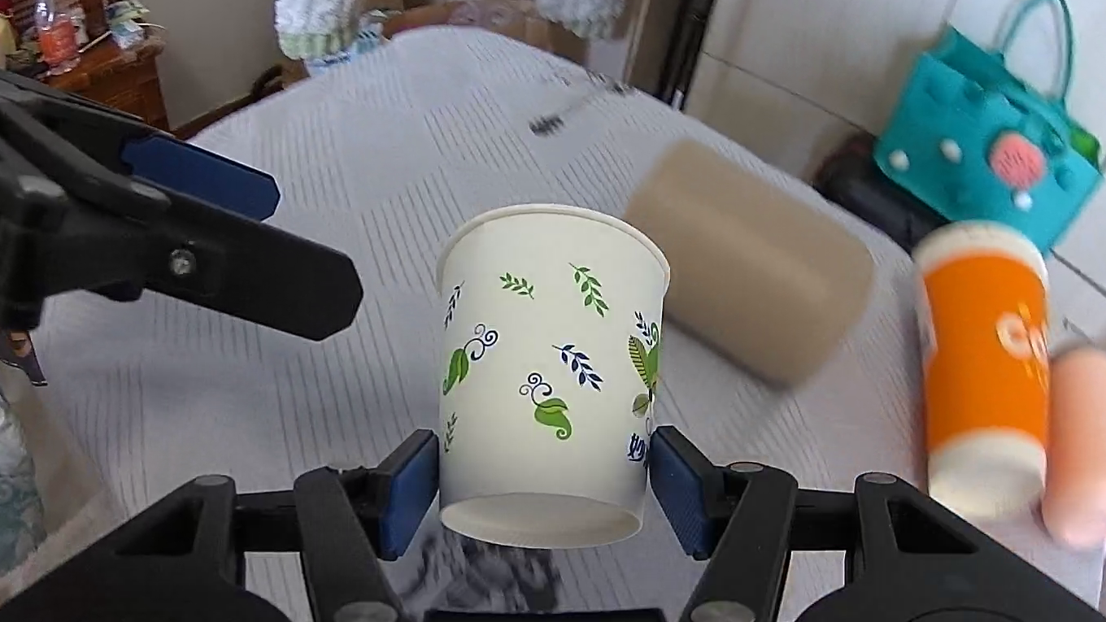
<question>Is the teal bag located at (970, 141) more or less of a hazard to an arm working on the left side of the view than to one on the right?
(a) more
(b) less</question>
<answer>(b)</answer>
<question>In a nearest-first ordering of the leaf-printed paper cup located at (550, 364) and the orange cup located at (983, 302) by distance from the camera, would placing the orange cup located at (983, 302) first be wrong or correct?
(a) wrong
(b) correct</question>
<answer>(a)</answer>
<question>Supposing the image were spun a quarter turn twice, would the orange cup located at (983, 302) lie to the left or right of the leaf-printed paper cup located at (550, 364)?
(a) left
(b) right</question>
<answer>(a)</answer>
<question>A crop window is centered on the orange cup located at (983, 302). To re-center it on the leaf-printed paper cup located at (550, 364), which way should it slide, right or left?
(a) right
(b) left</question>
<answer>(b)</answer>
